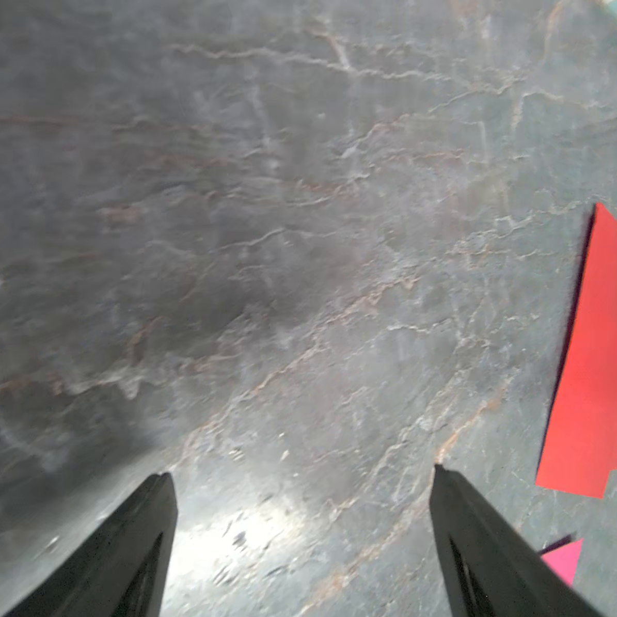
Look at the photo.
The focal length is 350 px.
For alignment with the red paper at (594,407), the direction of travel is right.
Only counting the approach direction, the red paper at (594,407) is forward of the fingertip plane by 0.166 meters.
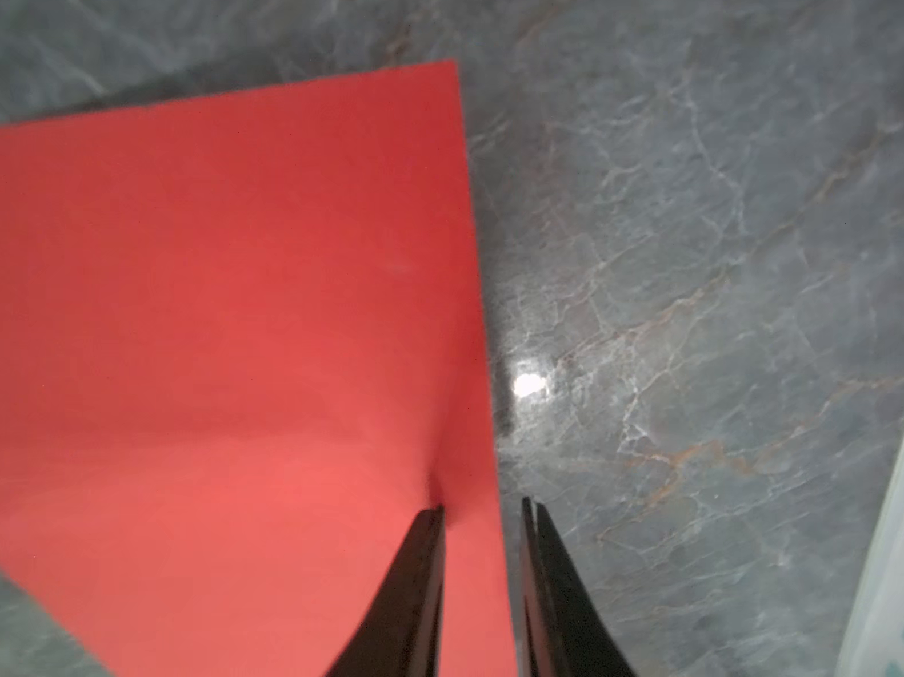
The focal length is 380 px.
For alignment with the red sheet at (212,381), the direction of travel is left.
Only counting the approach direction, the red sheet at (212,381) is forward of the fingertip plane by 0.010 meters.
